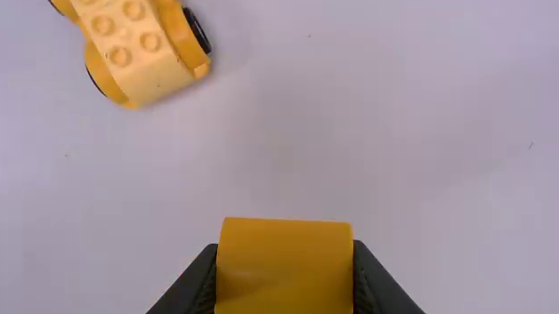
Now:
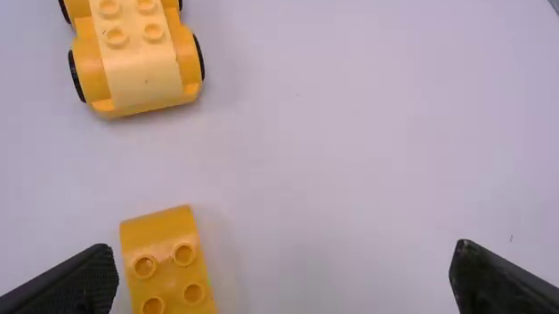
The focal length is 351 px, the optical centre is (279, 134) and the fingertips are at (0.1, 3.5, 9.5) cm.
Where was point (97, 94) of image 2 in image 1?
[119, 99]
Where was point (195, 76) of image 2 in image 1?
[199, 56]
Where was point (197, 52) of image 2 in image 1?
[193, 33]
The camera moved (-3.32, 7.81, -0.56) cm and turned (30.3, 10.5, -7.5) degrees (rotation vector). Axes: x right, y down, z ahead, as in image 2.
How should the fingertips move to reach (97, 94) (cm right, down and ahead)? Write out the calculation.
Match in image 1: (119, 99)
Lens distortion: small
Corrected for the turn = (119, 99) rotated by (-30.3, -10.5, 7.5) degrees = (8, 271)
Parallax in y = 271 − 94 = 177 px
Pixels from centre = 271 − 134 = 137 px
Depth = (focal length × move down − pixels from centre × move ahead) / parallax = (351 × 7.81 − 137 × (-0.56)) / 177 = (2741.31 − (-76.72)) / 177 = 2818.03 / 177 = 15.9 cm
Right of the camera = (x − centre x) × depth / focal length = (97 − 279) × 15.9 / 351 = -8.2 cm
Down from the camera = (y − centre y) × depth / focal length = (94 − 134) × 15.9 / 351 = -1.8 cm
Offset = (right, down, depth) − fingertips = (-8.2, -1.8, 15.9) − (0.1, 3.5, 9.5) = (-8.3, -5.3, 6.4) cm
Between the fingers? no
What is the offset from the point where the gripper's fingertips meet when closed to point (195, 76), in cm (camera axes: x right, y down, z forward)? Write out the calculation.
Match in image 1: (199, 56)
Lens distortion: small
Corrected for the turn = (199, 56) rotated by (-30.3, -10.5, 7.5) degrees = (123, 232)
Parallax in y = 232 − 76 = 156 px
Pixels from centre = 232 − 134 = 98 px
Depth = (focal length × move down − pixels from centre × move ahead) / parallax = (351 × 7.81 − 98 × (-0.56)) / 156 = (2741.31 − (-54.88)) / 156 = 2796.19 / 156 = 17.9 cm
Right of the camera = (x − centre x) × depth / focal length = (195 − 279) × 17.9 / 351 = -4.3 cm
Down from the camera = (y − centre y) × depth / focal length = (76 − 134) × 17.9 / 351 = -3.0 cm
Offset = (right, down, depth) − fingertips = (-4.3, -3.0, 17.9) − (0.1, 3.5, 9.5) = (-4.4, -6.5, 8.4) cm
Between the fingers? no
